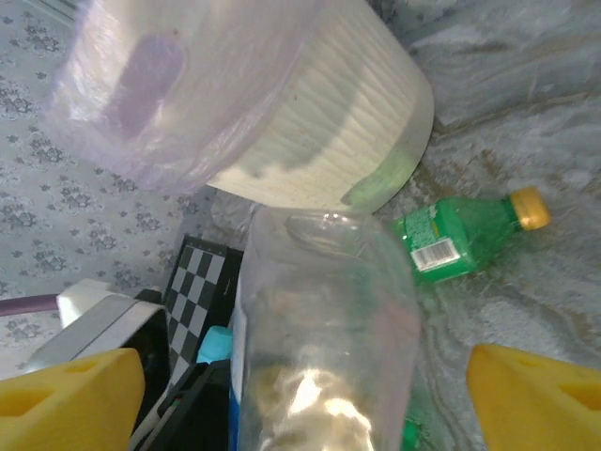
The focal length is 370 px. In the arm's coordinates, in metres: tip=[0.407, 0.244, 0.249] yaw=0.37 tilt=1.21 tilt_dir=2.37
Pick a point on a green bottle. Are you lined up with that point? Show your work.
Green bottle: at (452, 237)
Where the gripper would land if lowered vertically: (581, 416)
Error right in the image ~ -0.023 m
Error up in the image ~ 0.115 m
Image right, in the arm's axes = (cos(yaw), sin(yaw)) = (cos(0.37), sin(0.37)) = (0.932, 0.362)
Image up, in the arm's axes = (-sin(yaw), cos(yaw)) = (-0.362, 0.932)
Move = error right * image right + error up * image up = -0.023 * (0.932, 0.362) + 0.115 * (-0.362, 0.932) = (-0.063, 0.099) m
Target = tip + move = (0.407, 0.244) + (-0.063, 0.099) = (0.344, 0.343) m
Distance to move = sqrt((-0.063)**2 + 0.099**2) = 0.117 m
Lined up (within 0.02 m)? 0.117 >= 0.02, so no
